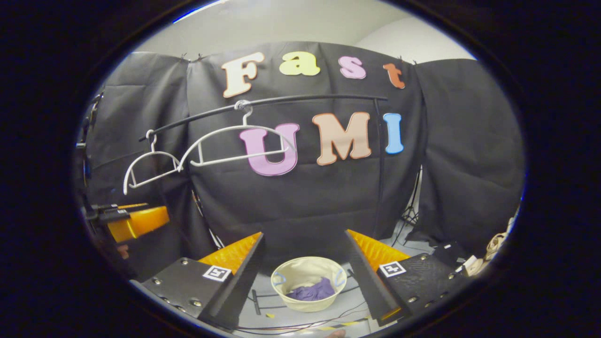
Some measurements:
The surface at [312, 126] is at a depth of 74.4 centimetres.
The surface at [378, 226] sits 103.5 centimetres from the camera.
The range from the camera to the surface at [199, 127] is 65.5 centimetres.
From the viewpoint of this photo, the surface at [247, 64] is 62.4 centimetres away.
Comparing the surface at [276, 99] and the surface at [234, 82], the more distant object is the surface at [234, 82].
